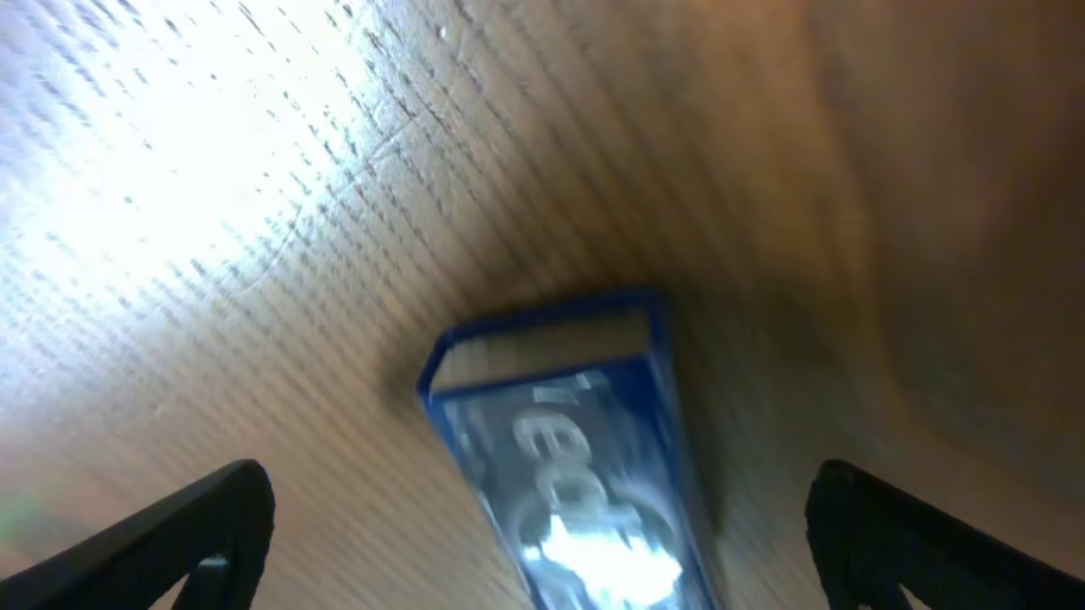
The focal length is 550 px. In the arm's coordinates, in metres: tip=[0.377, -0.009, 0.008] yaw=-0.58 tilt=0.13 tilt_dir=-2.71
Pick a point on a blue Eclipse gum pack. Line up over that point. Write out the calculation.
Blue Eclipse gum pack: pixel (548, 400)
Spot straight below the gripper: (536, 504)
Offset right in the picture: about 0.002 m
Offset up in the picture: about 0.024 m
Picture right, in the arm's axes = (cos(yaw), sin(yaw)) = (cos(-0.58), sin(-0.58)) = (0.836, -0.548)
Picture up, in the arm's axes = (-sin(yaw), cos(yaw)) = (0.548, 0.836)
Move = offset right * picture right + offset up * picture up = 0.002 * (0.836, -0.548) + 0.024 * (0.548, 0.836) = (0.015, 0.019) m
Goal = tip + move = (0.377, -0.009) + (0.015, 0.019) = (0.392, 0.010) m
Distance to move = sqrt(0.015^2 + 0.019^2) = 0.024 m
Lined up already (within 0.02 m)? 0.024 >= 0.02, so no
